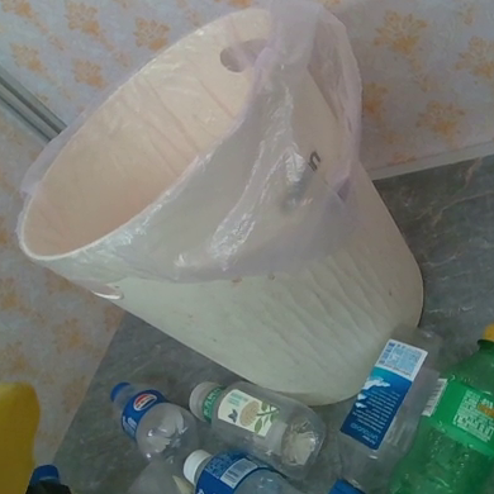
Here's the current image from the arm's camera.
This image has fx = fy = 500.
1. To centre the green bottle at 438,479 by trimming the frame, which side should I trim, left or right?
(a) right
(b) left
b
2. In which direction, right or left, would the green bottle at 438,479 travel across the frame if it were taken away from the middle?
(a) left
(b) right
b
